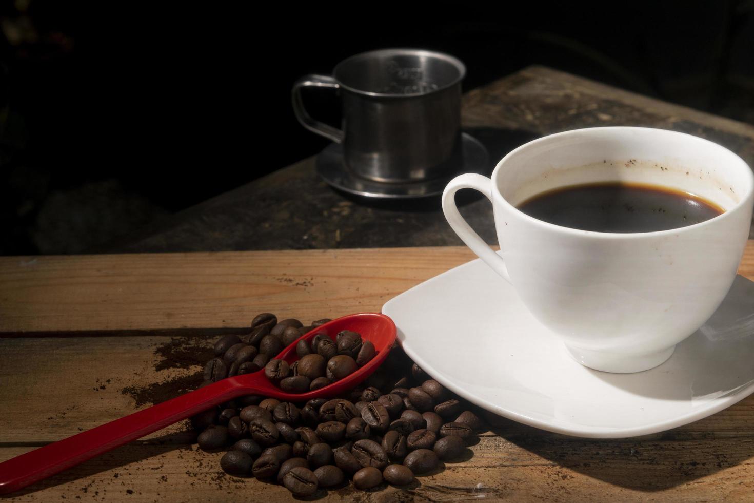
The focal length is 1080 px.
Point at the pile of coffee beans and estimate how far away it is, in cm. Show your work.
Location: (336, 426)
Edge pixels: (194, 417), (483, 428)
Span in the image = √((483 - 194)² + (428 - 417)²) = 289 px
Real span ≈ 9.3 cm
Depth = focal length × real span / span in the image = 1080 × 9.3 / 289 = 34.8 cm
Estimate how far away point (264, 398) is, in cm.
36.3
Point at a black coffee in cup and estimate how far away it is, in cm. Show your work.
Location: (620, 207)
Edge pixels: (519, 206), (722, 210)
Span in the image = √((722 - 519)² + (210 - 206)²) = 203 px
Real span ≈ 6.9 cm
Depth = focal length × real span / span in the image = 1080 × 6.9 / 203 = 36.7 cm
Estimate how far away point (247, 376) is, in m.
0.365
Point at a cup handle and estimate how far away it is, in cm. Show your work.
Location: (464, 226)
Edge pixels: (456, 176), (508, 282)
Span in the image = √((508 - 456)² + (282 - 176)²) = 118 px
Real span ≈ 4.0 cm
Depth = focal length × real span / span in the image = 1080 × 4.0 / 118 = 36.6 cm
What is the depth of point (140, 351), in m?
0.398
